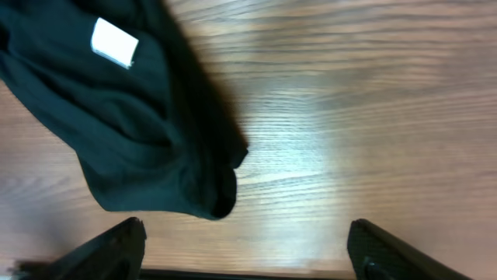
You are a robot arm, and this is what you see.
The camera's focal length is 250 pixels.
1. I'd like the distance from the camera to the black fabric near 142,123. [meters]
0.236 m
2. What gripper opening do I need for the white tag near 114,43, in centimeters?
3.7 cm
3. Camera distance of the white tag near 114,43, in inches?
8.3 in
